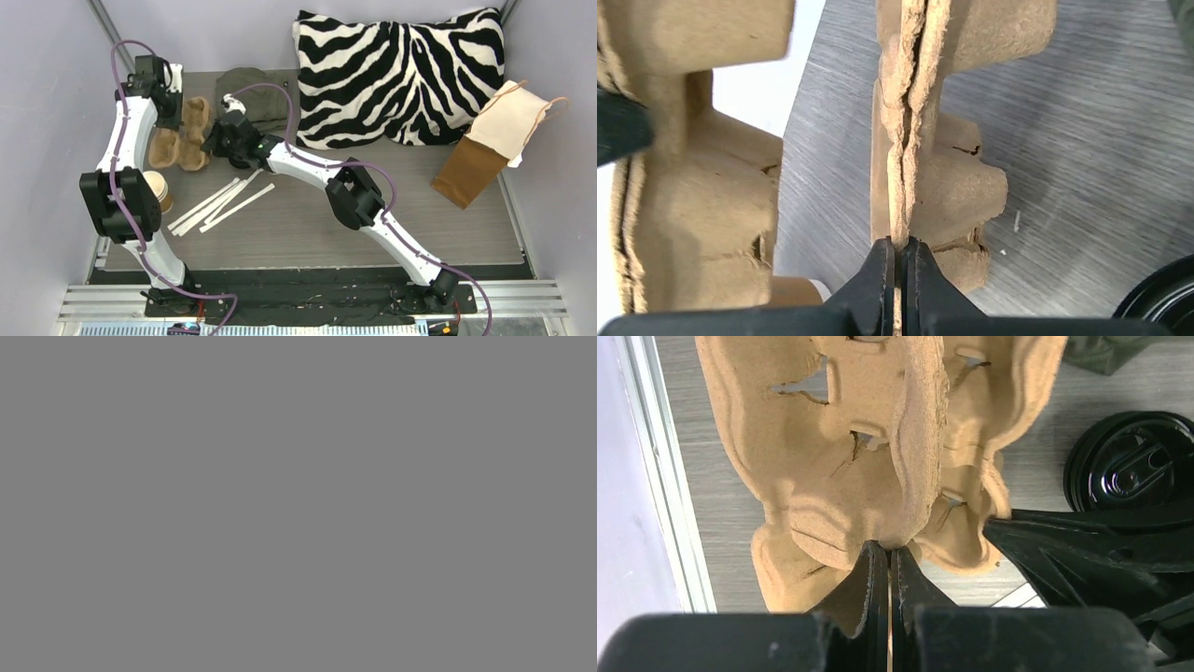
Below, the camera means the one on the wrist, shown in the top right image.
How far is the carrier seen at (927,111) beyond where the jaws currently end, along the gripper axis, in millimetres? 20 millimetres.
